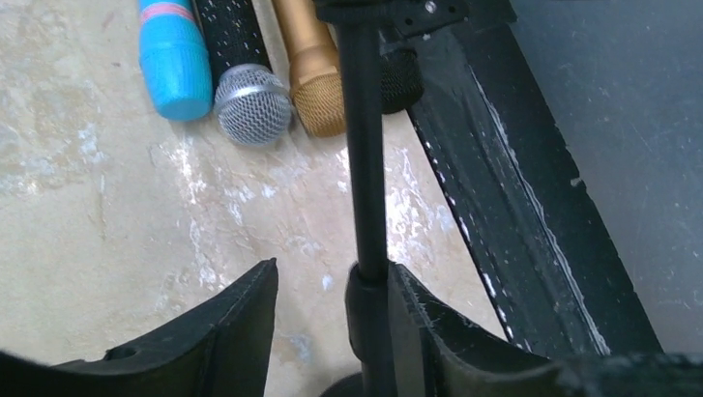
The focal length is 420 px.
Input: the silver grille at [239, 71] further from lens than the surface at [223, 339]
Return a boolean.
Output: true
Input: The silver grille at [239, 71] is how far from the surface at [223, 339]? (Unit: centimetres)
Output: 22.1 centimetres
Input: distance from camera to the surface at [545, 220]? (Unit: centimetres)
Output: 32.1 centimetres
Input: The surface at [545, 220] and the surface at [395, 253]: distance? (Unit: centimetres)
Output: 12.2 centimetres
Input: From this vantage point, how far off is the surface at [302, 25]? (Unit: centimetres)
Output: 29.3 centimetres
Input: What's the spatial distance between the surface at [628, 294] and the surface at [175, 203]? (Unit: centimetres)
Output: 34.7 centimetres
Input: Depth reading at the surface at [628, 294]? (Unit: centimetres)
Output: 31.8 centimetres
